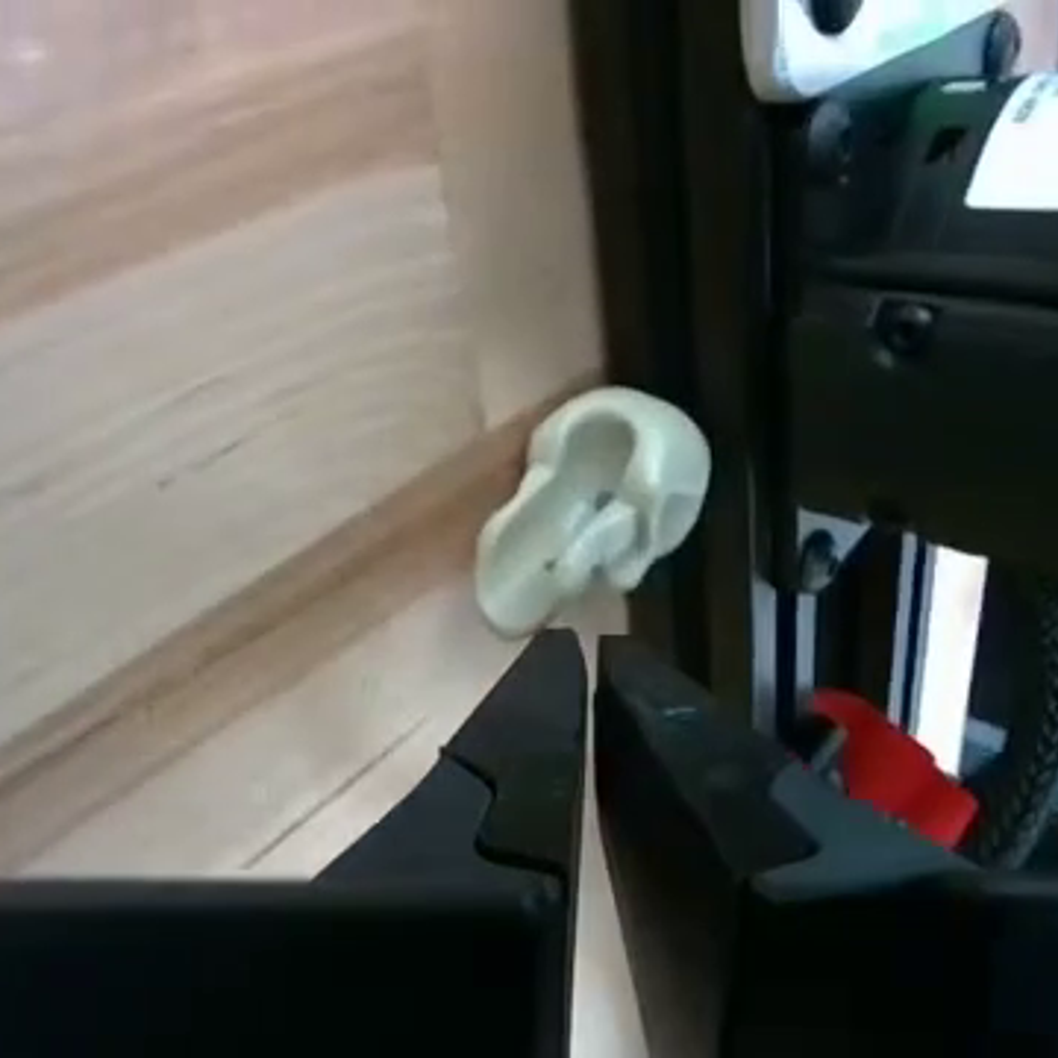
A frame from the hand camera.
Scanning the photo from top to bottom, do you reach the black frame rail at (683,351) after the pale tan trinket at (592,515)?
no

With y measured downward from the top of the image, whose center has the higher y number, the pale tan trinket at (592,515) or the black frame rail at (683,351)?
the pale tan trinket

